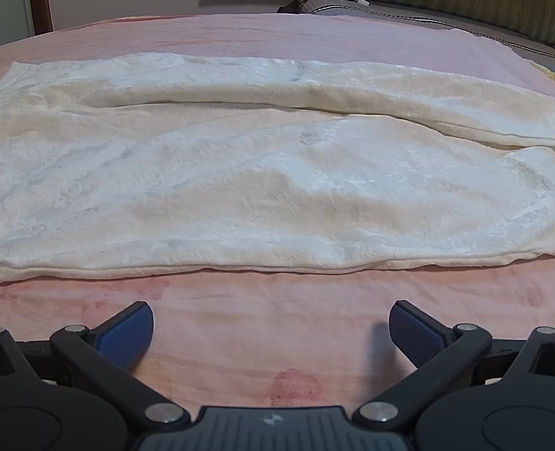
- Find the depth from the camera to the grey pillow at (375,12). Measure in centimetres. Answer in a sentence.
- Seen from the camera, the grey pillow at (375,12) lies at a depth of 112 cm.
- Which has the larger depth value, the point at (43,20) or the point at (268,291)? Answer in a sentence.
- Between the point at (268,291) and the point at (43,20), the one that lies farther from the camera is the point at (43,20).
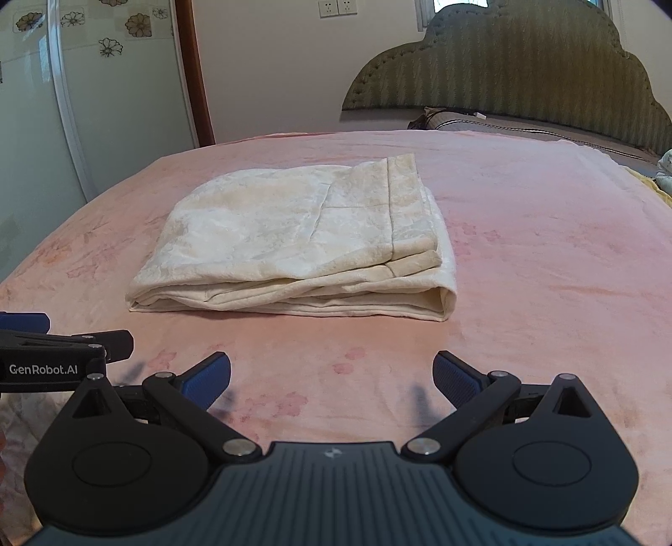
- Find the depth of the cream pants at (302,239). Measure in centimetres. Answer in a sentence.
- Seen from the camera, the cream pants at (302,239) lie at a depth of 26 cm.
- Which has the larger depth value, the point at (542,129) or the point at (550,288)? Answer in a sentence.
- Between the point at (550,288) and the point at (542,129), the one that lies farther from the camera is the point at (542,129).
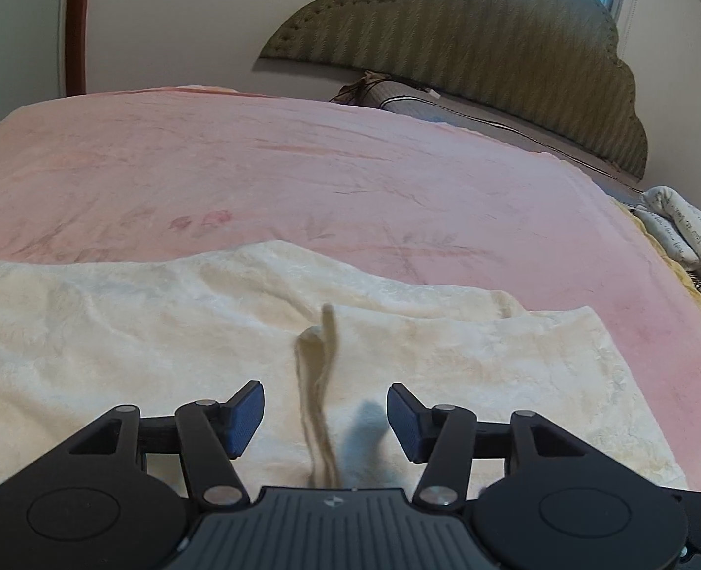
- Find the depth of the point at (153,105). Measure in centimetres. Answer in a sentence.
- Seen from the camera, the point at (153,105) lies at a depth of 44 cm.
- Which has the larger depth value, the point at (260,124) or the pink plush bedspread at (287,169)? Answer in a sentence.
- Between the pink plush bedspread at (287,169) and the point at (260,124), the one that lies farther from the camera is the point at (260,124).
